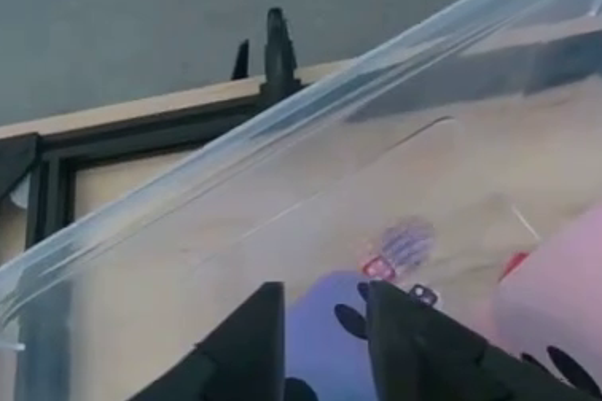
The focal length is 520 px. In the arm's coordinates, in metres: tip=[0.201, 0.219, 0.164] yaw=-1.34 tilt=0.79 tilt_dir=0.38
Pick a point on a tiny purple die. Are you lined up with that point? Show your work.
Tiny purple die: pixel (328, 369)
Spot straight below the gripper: (346, 356)
Offset right in the image ≈ -0.006 m
Offset up in the image ≈ -0.005 m
Image right, in the arm's axes = (cos(yaw), sin(yaw)) = (cos(-1.34), sin(-1.34)) = (0.229, -0.973)
Image up, in the arm's axes = (-sin(yaw), cos(yaw)) = (0.973, 0.229)
Move = offset right * image right + offset up * image up = -0.006 * (0.229, -0.973) + (-0.005) * (0.973, 0.229) = (-0.006, 0.005) m
New position = tip + move = (0.201, 0.219) + (-0.006, 0.005) = (0.195, 0.224) m
Distance to move = sqrt((-0.006)^2 + 0.005^2) = 0.008 m
Lined up (within 0.02 m)? 0.008 < 0.02, so yes
